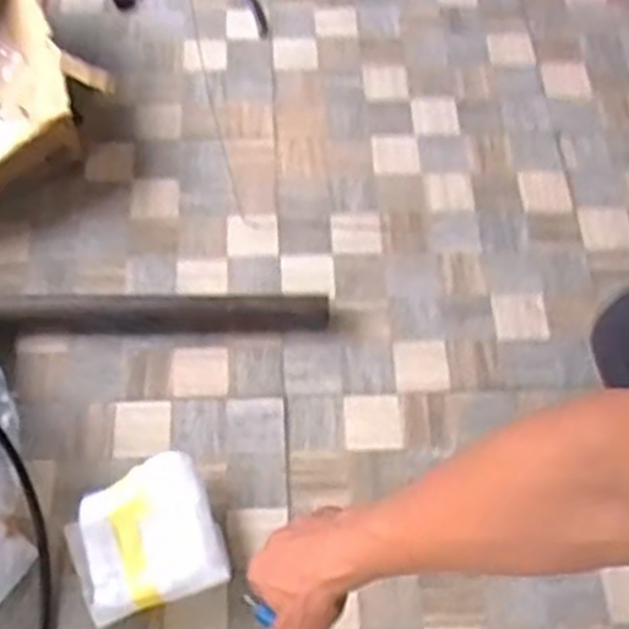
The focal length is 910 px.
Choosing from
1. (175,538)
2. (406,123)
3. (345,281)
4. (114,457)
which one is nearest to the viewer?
(175,538)

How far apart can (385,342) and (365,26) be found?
554 mm

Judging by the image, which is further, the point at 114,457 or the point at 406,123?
the point at 406,123

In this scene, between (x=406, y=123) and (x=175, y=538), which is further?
(x=406, y=123)

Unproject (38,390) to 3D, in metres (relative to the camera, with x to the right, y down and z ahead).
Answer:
(-0.333, 0.092, 1.086)

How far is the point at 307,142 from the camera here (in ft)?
4.188

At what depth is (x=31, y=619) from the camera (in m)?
0.937

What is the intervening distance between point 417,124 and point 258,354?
0.431 m

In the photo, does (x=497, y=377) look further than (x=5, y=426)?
Yes

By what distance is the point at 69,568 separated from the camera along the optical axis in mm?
964

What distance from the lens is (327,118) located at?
130.2cm

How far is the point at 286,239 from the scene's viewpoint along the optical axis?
1.198m

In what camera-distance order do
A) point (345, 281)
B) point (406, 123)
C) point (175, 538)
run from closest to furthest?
point (175, 538), point (345, 281), point (406, 123)

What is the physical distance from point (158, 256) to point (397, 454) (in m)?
0.398

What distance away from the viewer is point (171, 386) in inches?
42.62

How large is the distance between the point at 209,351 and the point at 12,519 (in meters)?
0.299

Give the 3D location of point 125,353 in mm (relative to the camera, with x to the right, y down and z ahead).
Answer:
(-231, 48, 1103)

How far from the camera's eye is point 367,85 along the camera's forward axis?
1.322m

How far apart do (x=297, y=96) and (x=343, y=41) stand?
0.135 metres

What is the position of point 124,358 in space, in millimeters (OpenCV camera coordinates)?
(-232, 54, 1100)

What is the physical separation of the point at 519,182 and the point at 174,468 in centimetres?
61.9

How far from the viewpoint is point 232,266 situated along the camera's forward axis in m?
1.175

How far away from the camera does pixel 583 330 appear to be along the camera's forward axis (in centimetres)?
113.6
